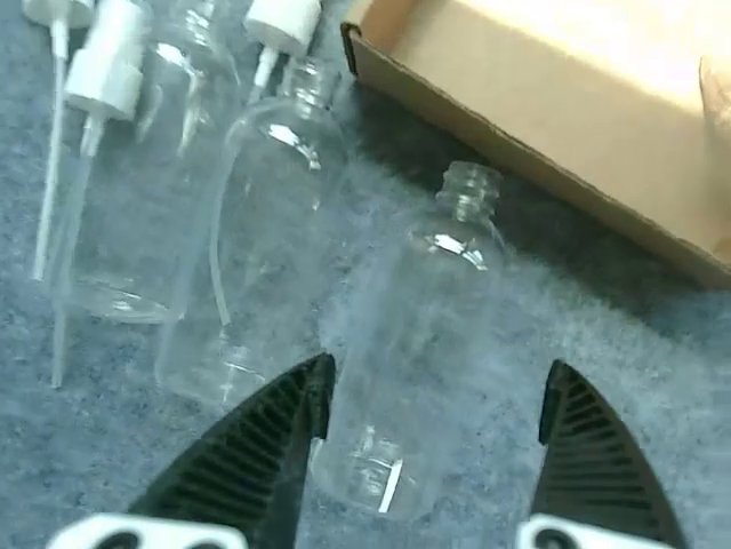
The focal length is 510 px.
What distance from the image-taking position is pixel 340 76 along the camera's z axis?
18.9 cm

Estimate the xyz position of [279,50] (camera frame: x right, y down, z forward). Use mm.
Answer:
(-34, -78, 179)

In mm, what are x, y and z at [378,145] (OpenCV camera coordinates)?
(0, -47, 187)

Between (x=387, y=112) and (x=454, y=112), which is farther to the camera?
(x=387, y=112)

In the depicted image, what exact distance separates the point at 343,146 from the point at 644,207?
0.109 metres

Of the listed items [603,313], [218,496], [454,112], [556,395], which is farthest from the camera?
[603,313]

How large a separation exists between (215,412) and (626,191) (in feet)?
0.550

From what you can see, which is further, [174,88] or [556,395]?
[174,88]

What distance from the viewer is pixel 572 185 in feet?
0.495

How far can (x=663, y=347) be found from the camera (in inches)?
7.11

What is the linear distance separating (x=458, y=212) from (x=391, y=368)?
0.061 m

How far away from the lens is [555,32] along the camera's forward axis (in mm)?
183

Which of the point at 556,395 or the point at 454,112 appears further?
the point at 454,112

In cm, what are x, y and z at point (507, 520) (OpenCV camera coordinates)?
(4.6, 8.8, 18.5)

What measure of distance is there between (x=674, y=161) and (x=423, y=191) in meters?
0.088

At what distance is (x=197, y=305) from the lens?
19.0cm

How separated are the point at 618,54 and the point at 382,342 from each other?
0.432ft

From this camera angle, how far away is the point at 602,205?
0.153 meters

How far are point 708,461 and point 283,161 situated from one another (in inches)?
7.26

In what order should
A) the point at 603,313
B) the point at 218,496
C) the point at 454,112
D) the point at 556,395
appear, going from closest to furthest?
1. the point at 218,496
2. the point at 556,395
3. the point at 454,112
4. the point at 603,313

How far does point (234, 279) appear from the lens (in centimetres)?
19.0

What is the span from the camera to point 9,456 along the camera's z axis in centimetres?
19.6

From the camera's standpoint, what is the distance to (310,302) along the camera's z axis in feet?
0.616
